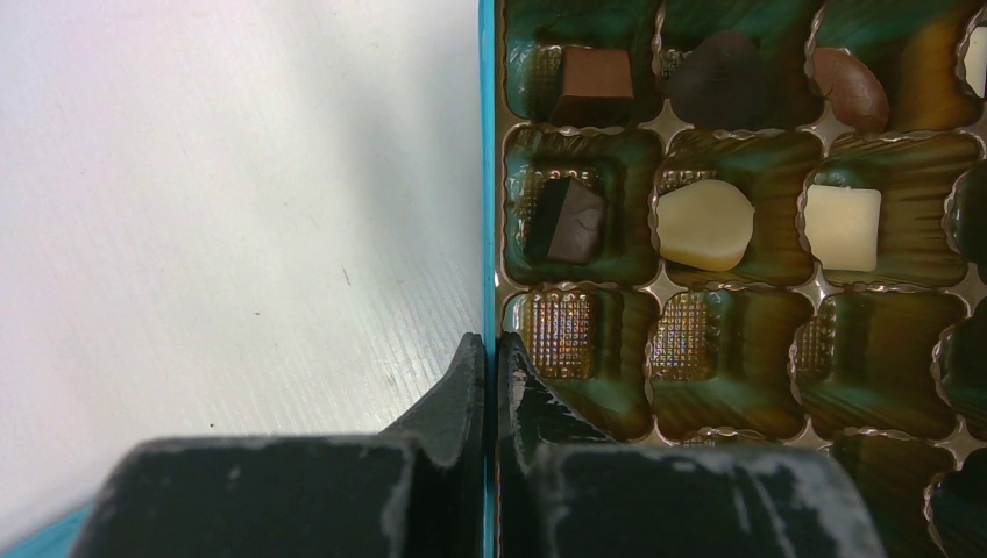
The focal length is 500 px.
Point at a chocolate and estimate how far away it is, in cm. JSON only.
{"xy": [567, 221], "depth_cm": 17.3}
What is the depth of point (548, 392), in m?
0.098
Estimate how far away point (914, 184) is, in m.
0.168
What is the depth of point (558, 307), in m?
0.180
